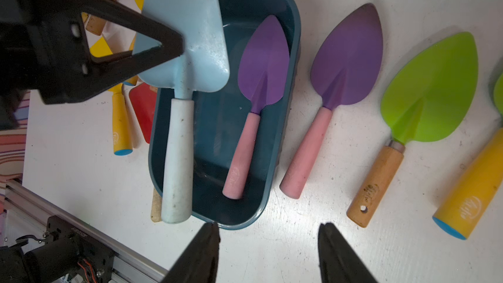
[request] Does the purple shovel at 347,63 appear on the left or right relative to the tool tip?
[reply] right
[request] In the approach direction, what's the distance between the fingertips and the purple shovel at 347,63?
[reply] about 172 millimeters
